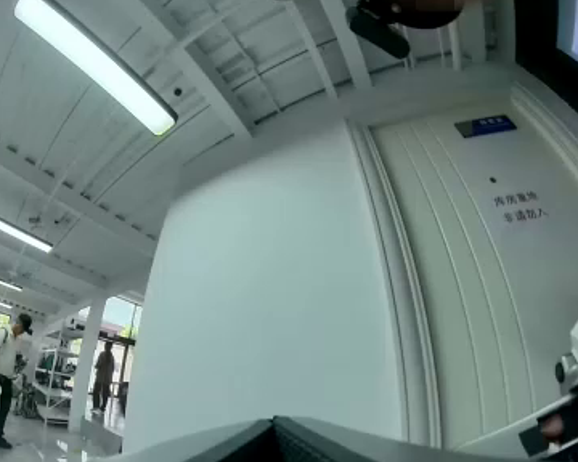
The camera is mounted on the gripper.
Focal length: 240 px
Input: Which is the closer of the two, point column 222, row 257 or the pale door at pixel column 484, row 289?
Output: Pretty sure it's the pale door at pixel column 484, row 289.
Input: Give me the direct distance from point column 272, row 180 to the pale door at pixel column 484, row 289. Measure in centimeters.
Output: 113.1 centimeters
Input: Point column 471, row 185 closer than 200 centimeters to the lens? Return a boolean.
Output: true
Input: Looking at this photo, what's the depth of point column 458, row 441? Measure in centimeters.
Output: That's 42.2 centimeters.
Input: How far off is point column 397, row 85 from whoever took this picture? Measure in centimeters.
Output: Depth: 145.4 centimeters.
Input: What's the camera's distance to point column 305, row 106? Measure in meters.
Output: Its depth is about 1.752 meters.
